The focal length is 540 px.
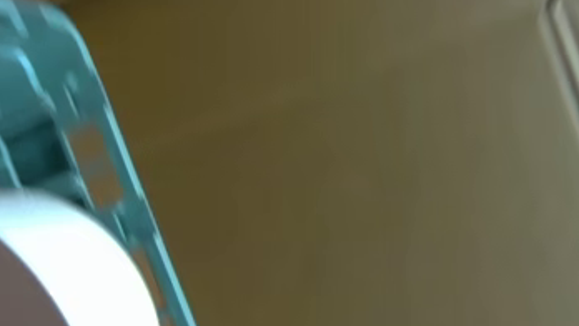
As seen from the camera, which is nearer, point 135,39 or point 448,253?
point 448,253

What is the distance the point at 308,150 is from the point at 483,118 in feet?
0.531

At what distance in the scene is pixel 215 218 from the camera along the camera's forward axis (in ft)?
1.810

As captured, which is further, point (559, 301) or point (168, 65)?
point (168, 65)

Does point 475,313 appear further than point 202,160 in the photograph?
No

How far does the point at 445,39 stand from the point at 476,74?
43mm

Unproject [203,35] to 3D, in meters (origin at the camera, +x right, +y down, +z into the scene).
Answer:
(-0.088, -0.129, 0.545)

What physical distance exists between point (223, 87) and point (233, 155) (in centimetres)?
7.0

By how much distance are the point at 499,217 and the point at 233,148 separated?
259 mm

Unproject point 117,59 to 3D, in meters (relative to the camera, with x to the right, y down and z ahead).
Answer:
(-0.183, -0.110, 0.564)

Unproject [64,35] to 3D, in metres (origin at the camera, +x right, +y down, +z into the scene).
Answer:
(-0.147, -0.083, 0.343)

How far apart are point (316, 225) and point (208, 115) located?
0.155 m

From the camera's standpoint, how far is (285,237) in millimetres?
538

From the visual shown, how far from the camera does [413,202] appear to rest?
1.684 feet

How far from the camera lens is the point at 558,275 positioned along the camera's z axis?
0.491 meters

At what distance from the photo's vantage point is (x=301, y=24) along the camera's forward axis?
0.525 m

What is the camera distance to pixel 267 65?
0.534 m

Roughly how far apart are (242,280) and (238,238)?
43 millimetres

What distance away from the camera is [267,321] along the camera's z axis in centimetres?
54.5

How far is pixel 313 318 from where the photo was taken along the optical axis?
0.536m

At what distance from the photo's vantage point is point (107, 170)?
364 mm
